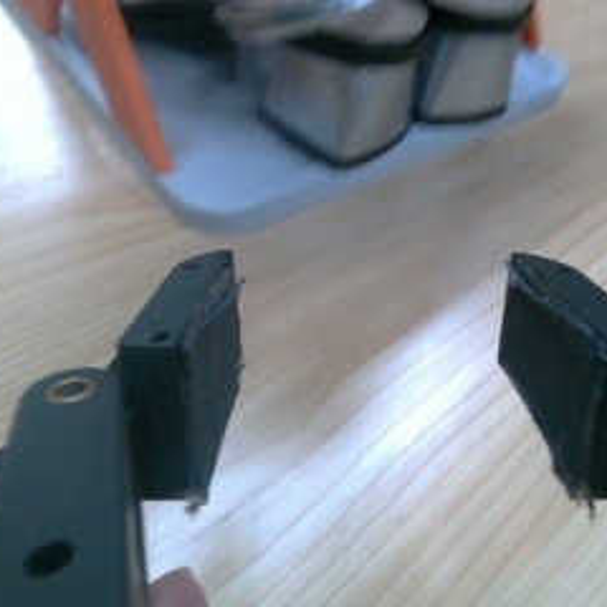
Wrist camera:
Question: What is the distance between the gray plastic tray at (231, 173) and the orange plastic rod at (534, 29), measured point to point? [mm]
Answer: 210

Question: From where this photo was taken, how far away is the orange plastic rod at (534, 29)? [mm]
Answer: 311

